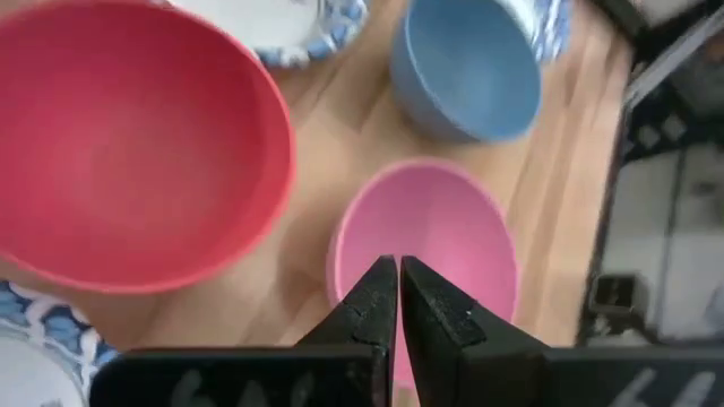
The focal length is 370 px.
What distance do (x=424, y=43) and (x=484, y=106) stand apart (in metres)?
0.083

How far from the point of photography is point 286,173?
0.694 ft

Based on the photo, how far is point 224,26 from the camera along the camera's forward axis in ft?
0.904

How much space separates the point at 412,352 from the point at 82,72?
0.228 meters

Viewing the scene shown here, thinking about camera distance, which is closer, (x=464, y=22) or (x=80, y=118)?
(x=80, y=118)

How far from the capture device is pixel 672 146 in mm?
676

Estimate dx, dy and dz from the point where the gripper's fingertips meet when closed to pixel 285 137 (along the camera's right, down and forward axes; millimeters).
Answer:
(-57, -60, 105)

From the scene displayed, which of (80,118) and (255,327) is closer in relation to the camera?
(80,118)

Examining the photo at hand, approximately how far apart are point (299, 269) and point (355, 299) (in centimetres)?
20.7

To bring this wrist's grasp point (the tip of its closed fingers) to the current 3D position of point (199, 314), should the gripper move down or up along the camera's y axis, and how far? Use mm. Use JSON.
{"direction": "down", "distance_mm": 52}

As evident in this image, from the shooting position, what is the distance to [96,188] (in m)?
0.223

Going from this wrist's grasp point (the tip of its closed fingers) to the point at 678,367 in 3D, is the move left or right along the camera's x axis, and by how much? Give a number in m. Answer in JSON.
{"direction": "right", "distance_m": 0.020}

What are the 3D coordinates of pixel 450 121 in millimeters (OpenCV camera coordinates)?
(63, -63, 271)

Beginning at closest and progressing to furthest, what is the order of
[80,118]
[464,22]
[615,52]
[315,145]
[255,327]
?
[80,118]
[255,327]
[315,145]
[464,22]
[615,52]

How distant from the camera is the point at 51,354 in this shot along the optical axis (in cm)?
19.9

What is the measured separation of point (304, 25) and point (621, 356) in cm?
32.9

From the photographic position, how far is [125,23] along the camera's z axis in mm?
193

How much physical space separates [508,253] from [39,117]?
30.6cm

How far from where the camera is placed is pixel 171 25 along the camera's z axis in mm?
201

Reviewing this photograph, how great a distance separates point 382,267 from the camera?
96mm

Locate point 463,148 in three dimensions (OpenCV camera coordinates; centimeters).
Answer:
(9.9, -6.0, 37.2)

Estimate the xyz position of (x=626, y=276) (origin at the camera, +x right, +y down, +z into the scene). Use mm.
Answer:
(279, 74, 388)

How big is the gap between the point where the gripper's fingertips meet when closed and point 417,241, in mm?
212

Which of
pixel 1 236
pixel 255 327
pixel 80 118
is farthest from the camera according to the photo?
pixel 255 327

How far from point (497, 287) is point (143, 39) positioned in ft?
0.945

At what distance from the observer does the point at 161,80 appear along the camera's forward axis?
22.4 centimetres

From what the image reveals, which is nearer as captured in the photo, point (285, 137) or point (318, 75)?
point (285, 137)
